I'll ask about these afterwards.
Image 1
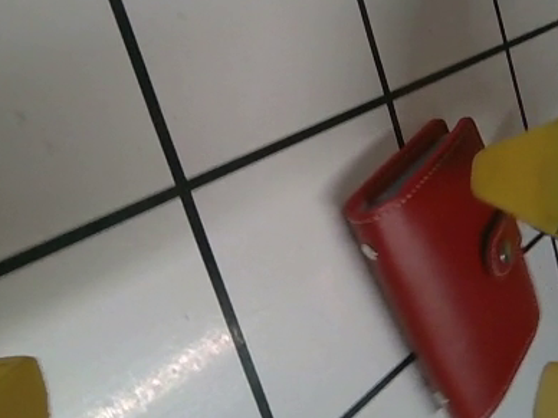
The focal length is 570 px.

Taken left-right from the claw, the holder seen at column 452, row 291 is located 6 cm right.
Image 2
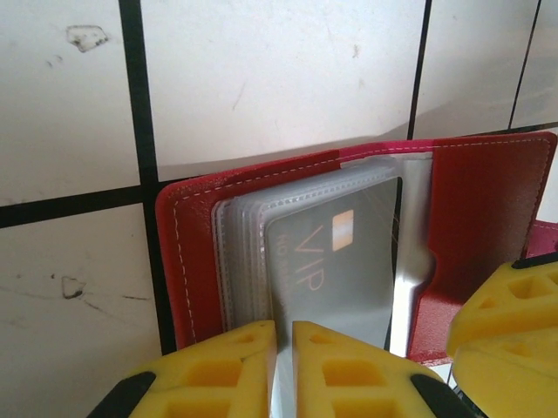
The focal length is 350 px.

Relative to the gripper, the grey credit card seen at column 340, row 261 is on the right.
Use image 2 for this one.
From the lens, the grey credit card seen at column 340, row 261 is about 10 cm away.
